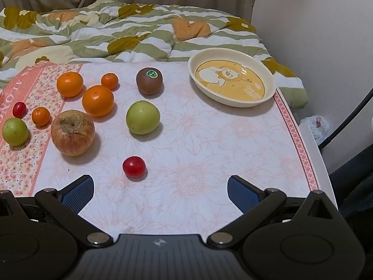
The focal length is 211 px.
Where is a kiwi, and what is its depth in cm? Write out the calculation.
Position in the image: (149, 81)
Edge pixels: (136, 83), (162, 79)
Apparent size = √((162 − 136)² + (83 − 79)²) = 26 px
Actual size ≈ 5.2 cm
Distance from the camera = focal length × actual size ÷ apparent size = 211 × 5.2 ÷ 26 = 42.2 cm
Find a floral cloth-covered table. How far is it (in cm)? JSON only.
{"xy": [212, 151], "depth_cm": 33.5}
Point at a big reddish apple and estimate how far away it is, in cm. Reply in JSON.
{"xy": [72, 133], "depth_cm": 28.4}
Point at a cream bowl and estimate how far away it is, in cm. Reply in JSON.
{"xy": [233, 80], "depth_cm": 44.5}
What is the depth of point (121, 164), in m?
0.32
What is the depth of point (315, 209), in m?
0.07
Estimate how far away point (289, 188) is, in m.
0.28
